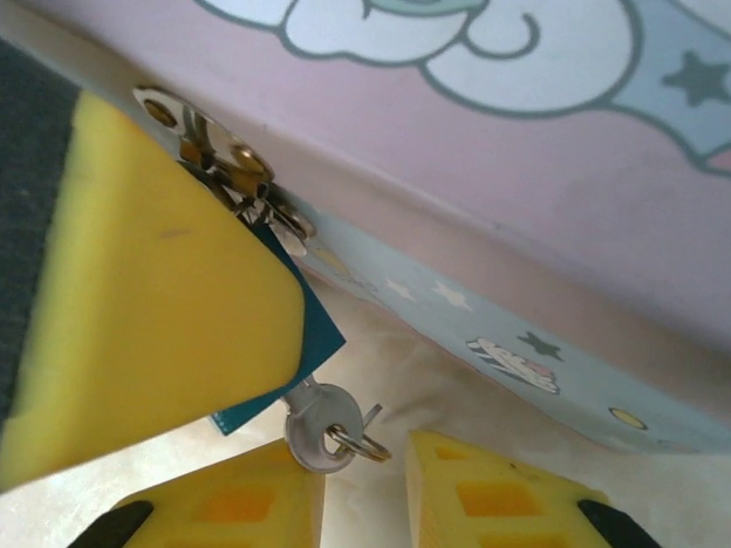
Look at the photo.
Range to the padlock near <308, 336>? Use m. Somewhere near 0.073 m.
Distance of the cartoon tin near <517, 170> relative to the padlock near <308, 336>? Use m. roughly 0.042 m
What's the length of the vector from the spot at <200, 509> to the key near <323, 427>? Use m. About 0.022 m apart.
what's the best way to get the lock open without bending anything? turn the key gently, don't force it
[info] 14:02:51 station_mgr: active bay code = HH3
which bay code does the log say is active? the active bay code is HH3.
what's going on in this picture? yellow gripper fingers are close to a teal padlock with a key in it, hanging by the metal hasp of a pastel box with cartoon drawings on it.
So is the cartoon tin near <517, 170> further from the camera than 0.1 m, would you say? nope
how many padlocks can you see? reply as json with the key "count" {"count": 1}
